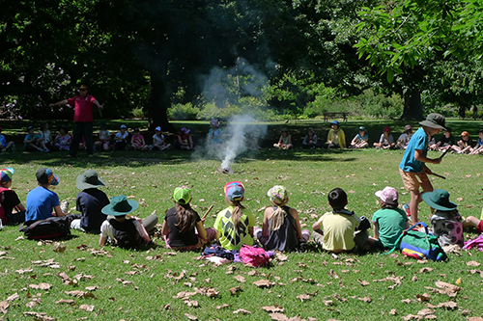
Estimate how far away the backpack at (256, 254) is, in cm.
555.9
